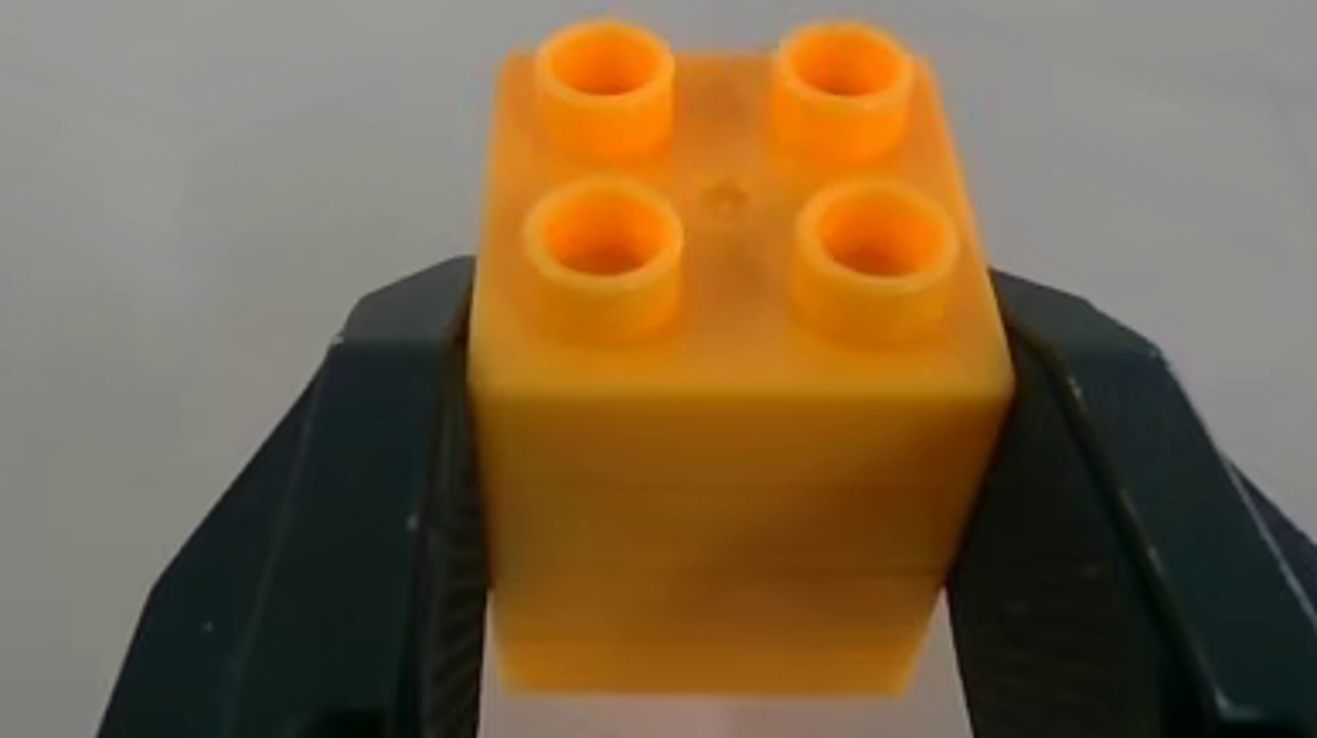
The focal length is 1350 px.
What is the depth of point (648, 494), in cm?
8.2
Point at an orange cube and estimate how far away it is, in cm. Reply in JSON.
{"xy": [733, 358], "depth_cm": 7.7}
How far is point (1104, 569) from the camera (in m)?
0.065
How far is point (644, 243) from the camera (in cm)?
8.2
